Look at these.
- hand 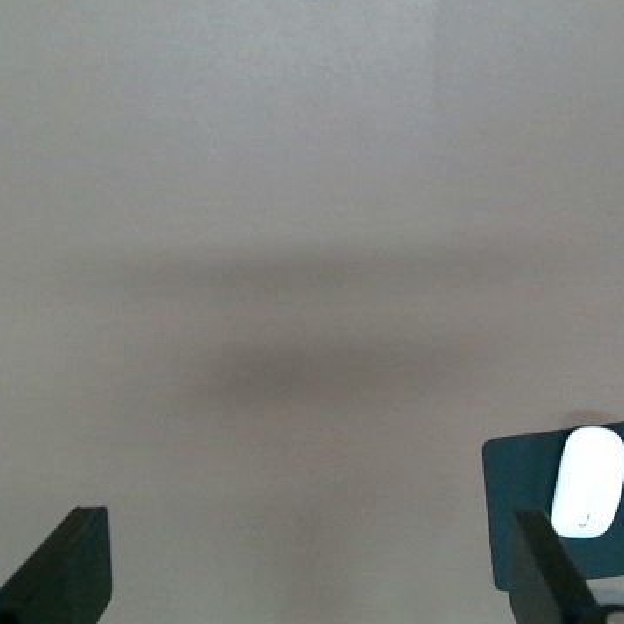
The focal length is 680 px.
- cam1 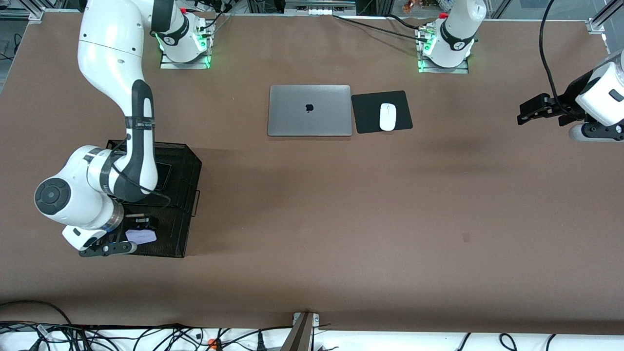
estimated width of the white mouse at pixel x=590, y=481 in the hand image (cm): 6.1
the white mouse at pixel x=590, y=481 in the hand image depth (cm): 61.1
